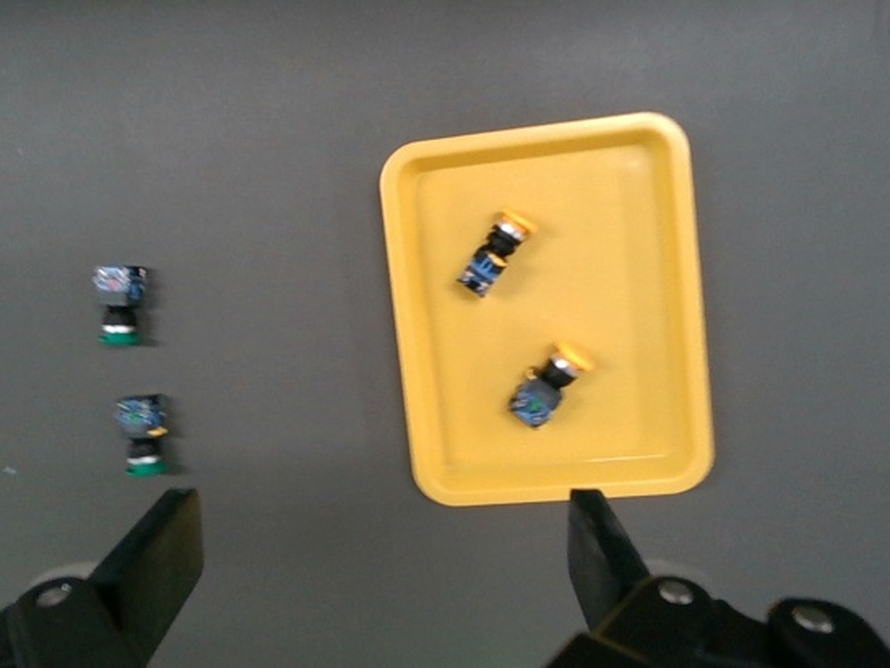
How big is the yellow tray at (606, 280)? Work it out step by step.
Physical size ≈ 33.3 cm
Opposite edges: (531, 126), (564, 497)
Size in pixels = √((564 - 531)² + (497 - 126)²) = 372 px
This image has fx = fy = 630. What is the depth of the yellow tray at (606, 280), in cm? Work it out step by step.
Depth = focal length · physical size / size in pixels = 630 · 33.3 / 372 = 56.4 cm
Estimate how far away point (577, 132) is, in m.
0.545
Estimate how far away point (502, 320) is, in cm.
58.7
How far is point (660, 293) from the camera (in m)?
0.566
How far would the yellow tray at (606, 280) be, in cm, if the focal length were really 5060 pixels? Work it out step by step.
Depth = focal length · physical size / size in pixels = 5060 · 33.3 / 372 = 453.0 cm
